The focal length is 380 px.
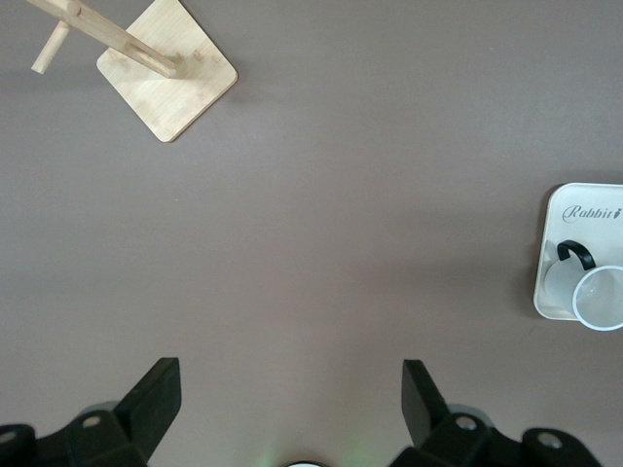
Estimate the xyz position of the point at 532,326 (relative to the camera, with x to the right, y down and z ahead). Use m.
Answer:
(0.363, 0.148, 0.622)

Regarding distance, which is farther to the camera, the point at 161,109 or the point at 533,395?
the point at 533,395

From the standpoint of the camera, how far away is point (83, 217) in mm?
627

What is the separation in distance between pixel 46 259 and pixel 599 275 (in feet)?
2.98

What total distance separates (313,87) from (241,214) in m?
0.23

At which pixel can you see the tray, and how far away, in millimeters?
[573, 234], 590 millimeters

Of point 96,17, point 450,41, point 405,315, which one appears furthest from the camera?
point 405,315

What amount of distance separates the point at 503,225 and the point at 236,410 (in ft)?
1.83

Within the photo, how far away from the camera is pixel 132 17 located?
22.42 inches

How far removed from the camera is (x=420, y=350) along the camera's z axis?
639 mm

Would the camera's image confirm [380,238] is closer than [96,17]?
No

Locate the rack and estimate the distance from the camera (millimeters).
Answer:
(166, 70), 504 millimeters

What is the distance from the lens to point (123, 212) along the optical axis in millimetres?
622

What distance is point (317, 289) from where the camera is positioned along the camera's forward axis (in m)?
0.63

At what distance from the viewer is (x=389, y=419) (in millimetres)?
664

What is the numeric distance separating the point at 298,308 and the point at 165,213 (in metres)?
0.27

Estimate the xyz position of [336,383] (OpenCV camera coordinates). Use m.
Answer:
(0.038, 0.255, 0.657)

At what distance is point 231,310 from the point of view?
2.110 feet

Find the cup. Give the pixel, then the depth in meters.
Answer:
(600, 297), 0.582 meters

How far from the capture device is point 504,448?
0.331ft
